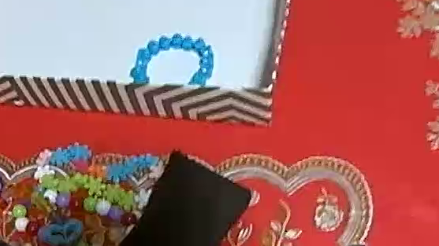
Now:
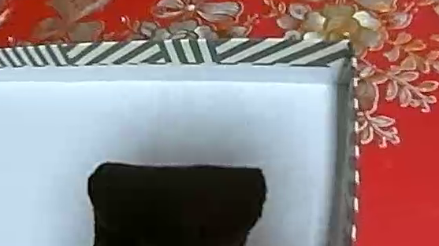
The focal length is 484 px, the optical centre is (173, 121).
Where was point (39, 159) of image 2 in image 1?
out of view
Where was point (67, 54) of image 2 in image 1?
out of view
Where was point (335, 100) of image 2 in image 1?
out of view
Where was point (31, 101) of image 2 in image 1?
out of view
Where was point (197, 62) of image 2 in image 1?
out of view
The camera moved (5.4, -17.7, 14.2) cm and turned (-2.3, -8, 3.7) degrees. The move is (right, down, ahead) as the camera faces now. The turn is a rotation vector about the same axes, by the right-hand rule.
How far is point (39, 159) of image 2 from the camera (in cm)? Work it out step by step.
In image 1: out of view, so can't triangulate
Depth by eye ≈ 30.2 cm
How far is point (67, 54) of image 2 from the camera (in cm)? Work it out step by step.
In image 1: out of view, so can't triangulate
Depth by eye ≈ 30.9 cm
